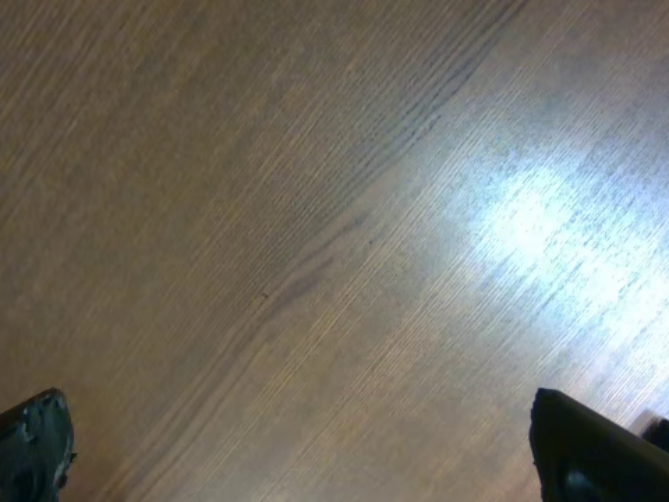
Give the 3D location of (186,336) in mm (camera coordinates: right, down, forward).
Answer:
(-95, 55, 282)

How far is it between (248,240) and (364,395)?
14.0cm

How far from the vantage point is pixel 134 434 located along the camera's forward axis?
0.289 metres

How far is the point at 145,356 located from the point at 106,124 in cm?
14.3

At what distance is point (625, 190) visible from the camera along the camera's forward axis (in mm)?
337

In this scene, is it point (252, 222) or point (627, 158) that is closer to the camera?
point (252, 222)

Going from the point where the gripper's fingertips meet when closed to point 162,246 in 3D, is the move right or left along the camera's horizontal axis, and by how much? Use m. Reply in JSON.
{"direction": "left", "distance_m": 0.095}

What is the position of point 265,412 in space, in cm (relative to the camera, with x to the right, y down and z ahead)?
(-4.8, 11.1, 30.9)

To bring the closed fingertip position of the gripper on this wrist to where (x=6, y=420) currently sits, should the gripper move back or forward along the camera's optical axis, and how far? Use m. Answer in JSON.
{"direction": "back", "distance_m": 0.023}

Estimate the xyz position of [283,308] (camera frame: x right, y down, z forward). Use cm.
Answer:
(-3.4, 3.8, 29.4)

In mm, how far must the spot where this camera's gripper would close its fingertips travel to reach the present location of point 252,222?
193

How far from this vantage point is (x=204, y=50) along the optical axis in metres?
0.246

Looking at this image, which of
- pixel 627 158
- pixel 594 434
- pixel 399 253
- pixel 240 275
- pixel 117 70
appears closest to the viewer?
pixel 594 434

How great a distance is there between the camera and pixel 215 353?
28.9 centimetres

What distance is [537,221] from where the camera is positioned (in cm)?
32.5

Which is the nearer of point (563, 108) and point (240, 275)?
point (240, 275)

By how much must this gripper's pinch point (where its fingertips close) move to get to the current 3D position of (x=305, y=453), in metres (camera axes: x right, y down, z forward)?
(-0.011, 0.112, 0.230)

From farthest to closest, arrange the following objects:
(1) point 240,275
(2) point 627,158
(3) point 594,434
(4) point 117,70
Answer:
(2) point 627,158
(1) point 240,275
(4) point 117,70
(3) point 594,434

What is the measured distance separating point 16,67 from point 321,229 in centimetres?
19.3

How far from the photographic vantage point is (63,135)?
23.7 centimetres

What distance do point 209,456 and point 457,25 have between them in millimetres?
323

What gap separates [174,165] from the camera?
25.6 cm

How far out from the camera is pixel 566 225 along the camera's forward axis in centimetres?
33.2

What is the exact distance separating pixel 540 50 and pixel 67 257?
12.49 inches

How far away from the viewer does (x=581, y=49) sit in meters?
0.303
